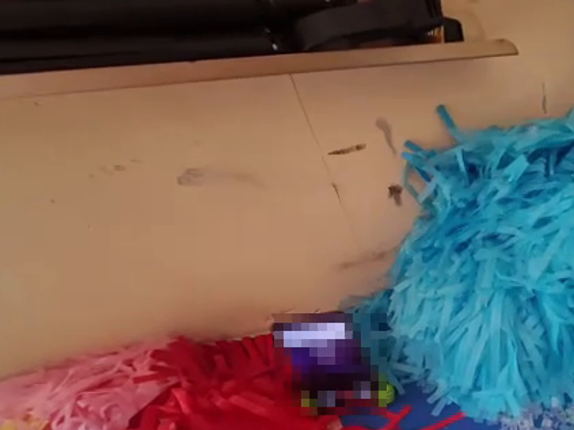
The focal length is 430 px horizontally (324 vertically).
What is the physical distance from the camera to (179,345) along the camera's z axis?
0.61m

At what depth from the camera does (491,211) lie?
44.6 cm

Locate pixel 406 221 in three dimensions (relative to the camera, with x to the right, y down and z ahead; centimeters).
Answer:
(14.2, 0.1, 58.6)

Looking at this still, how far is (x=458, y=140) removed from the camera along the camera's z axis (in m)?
0.52

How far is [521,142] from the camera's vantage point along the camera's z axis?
435mm

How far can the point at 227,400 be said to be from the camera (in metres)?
0.46

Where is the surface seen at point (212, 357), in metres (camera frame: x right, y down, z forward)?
(-0.100, 0.234, 0.592)

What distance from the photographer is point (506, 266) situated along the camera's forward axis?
436 millimetres

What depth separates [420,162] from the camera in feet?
1.72

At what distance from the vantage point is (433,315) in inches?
18.29

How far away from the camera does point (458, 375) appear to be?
0.43m
